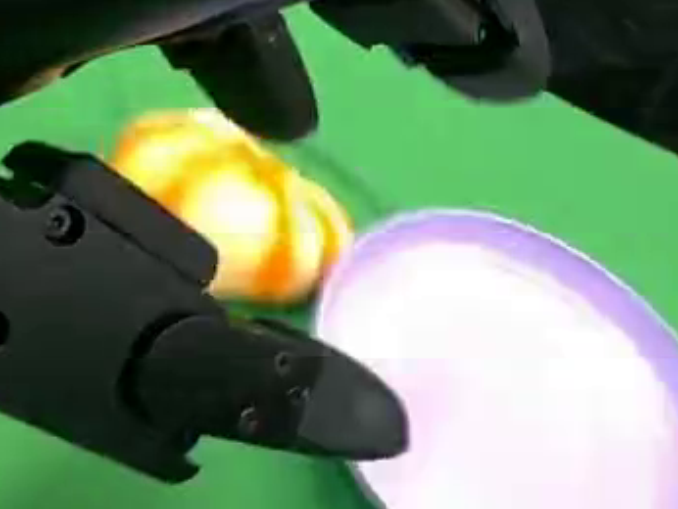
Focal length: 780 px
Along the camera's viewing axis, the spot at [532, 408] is 33.2 cm out.
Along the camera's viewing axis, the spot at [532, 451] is 31.6 cm out.
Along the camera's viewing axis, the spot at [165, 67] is 41.4 cm out.
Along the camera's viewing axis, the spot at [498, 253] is 38.1 cm out.
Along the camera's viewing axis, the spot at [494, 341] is 35.0 cm out.
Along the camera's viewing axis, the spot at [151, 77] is 40.2 cm out.
